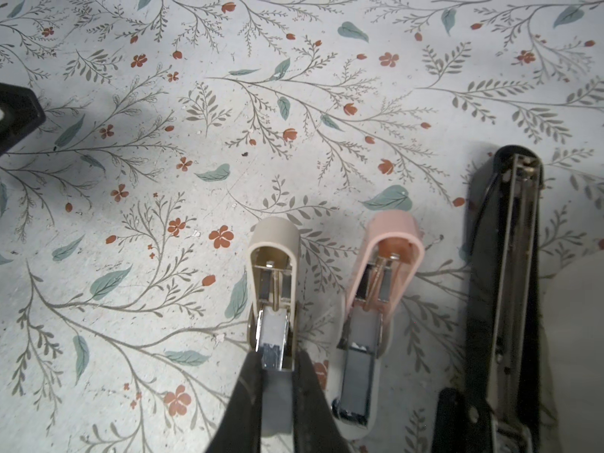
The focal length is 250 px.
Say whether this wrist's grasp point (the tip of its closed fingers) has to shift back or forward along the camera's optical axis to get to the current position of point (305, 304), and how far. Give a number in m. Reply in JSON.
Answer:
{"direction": "forward", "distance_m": 0.068}

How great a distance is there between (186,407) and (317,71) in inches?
9.96

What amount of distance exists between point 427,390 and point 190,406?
5.32 inches

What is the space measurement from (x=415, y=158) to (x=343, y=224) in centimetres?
7.3

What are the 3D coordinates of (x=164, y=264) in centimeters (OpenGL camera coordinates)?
(-9.7, -2.5, -17.1)

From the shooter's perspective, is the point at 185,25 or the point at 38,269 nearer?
the point at 38,269

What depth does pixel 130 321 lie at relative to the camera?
0.524 feet

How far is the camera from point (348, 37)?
23.5 centimetres

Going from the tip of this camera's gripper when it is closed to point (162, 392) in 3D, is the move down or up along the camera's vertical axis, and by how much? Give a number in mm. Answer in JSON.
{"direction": "down", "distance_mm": 45}

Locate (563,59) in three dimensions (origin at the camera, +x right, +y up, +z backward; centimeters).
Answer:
(20.7, 12.5, -22.1)

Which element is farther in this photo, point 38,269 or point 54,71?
point 54,71

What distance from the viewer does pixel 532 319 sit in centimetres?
13.7

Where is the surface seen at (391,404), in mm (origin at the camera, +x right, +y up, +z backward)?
(49, -92, -148)

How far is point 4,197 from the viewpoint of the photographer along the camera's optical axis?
18.8cm

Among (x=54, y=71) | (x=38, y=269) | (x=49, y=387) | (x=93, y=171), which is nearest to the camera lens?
(x=49, y=387)

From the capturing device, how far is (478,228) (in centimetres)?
16.8

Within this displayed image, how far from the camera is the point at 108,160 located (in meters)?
0.198

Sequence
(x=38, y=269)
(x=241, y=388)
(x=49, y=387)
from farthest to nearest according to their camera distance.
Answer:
1. (x=38, y=269)
2. (x=49, y=387)
3. (x=241, y=388)

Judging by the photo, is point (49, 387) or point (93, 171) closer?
point (49, 387)

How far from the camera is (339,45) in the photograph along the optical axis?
232mm

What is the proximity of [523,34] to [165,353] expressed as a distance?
1.190 feet

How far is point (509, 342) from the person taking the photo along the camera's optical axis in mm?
133

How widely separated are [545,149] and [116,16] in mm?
411

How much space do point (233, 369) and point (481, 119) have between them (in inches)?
9.56

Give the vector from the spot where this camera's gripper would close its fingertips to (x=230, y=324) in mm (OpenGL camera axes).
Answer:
(-36, -10, -65)

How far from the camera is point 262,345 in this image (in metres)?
0.100

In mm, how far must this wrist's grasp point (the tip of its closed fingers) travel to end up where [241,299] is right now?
76
